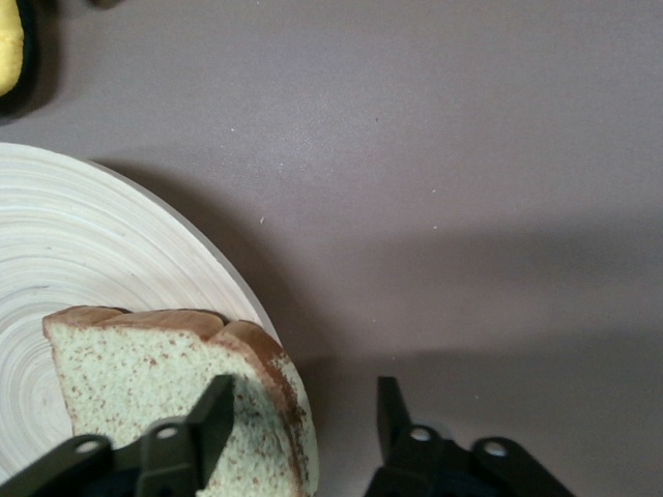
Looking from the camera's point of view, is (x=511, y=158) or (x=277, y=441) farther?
(x=511, y=158)

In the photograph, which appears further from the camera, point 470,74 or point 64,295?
point 64,295

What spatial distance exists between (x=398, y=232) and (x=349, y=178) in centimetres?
3.5

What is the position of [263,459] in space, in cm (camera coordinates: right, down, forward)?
(-2.8, 8.2, 15.7)

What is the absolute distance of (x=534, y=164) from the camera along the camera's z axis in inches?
6.92

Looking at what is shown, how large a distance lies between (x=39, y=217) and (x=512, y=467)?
0.21 metres

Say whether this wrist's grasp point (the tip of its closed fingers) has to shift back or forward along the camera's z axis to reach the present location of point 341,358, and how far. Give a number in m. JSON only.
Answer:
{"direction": "forward", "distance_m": 0.040}

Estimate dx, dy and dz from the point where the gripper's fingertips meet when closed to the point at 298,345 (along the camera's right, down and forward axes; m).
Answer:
(-0.007, -0.011, 0.044)

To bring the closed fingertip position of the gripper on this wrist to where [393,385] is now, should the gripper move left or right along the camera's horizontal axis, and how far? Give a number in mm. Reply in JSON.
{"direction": "right", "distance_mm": 32}

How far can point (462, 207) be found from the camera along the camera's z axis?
184 mm

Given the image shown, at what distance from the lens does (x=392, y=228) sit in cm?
19.1

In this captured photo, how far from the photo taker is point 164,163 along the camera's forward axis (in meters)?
0.21

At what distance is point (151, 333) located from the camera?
164 mm

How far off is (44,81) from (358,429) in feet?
0.83

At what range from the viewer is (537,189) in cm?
17.7

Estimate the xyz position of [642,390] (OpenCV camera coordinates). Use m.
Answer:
(0.139, 0.064, 0.179)

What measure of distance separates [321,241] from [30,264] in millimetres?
146

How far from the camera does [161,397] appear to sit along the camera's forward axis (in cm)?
16.9

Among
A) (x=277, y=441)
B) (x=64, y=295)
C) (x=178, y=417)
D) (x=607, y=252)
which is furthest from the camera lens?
(x=64, y=295)

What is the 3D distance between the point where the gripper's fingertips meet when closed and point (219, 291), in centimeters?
5.7

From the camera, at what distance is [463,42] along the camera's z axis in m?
0.17

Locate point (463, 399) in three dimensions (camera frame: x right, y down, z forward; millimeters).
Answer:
(63, 73, 195)

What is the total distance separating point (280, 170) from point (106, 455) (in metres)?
0.14

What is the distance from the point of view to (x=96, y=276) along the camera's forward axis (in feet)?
0.63

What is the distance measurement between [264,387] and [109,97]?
0.569 feet

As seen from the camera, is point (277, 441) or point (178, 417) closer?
point (178, 417)

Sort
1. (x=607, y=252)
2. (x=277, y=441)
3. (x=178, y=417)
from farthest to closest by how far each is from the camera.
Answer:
(x=607, y=252) → (x=277, y=441) → (x=178, y=417)
